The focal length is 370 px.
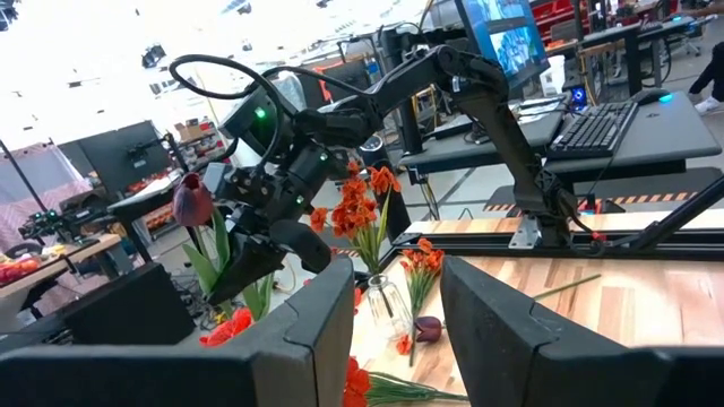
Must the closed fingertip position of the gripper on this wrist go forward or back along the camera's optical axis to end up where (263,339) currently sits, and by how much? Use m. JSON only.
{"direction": "back", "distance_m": 0.049}

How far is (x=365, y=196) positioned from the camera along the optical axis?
49.1 cm

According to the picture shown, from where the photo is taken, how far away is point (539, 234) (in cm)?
74.0

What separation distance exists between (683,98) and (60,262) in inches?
129.14

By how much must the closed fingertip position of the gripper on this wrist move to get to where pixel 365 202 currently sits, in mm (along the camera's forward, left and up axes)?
(383, 9, 24)

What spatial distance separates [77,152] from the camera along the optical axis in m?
3.178

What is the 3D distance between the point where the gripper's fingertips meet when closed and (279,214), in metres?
0.293

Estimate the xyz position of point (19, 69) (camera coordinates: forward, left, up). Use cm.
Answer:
(366.0, 348.1, 138.5)

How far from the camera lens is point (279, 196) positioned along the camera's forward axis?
1.274ft

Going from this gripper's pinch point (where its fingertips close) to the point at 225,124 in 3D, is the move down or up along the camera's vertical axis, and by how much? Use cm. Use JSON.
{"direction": "up", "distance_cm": 10.3}

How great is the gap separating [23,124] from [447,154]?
449.6 centimetres

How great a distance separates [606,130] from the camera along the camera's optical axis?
98.8 cm

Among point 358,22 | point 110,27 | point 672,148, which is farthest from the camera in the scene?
point 358,22

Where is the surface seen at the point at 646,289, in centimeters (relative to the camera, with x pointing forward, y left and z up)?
(55.8, -43.3, -12.8)

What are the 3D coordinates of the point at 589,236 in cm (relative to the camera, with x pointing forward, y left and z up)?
(69.8, -43.1, -5.8)

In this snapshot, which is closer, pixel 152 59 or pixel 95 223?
pixel 95 223

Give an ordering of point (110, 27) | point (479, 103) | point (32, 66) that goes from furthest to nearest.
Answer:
point (110, 27) > point (32, 66) > point (479, 103)

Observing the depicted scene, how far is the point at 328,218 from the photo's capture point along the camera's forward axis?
0.499 meters

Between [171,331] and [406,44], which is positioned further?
[171,331]

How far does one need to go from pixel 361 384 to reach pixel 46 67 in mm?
5153

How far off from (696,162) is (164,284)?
9.536 feet

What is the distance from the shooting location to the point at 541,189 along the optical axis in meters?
0.646

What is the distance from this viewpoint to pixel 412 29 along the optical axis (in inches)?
44.54

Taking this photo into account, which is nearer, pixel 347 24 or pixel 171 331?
pixel 171 331

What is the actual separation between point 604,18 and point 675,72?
35.63 inches

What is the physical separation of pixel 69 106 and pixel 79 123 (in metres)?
0.193

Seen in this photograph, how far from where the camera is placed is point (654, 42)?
3.075 m
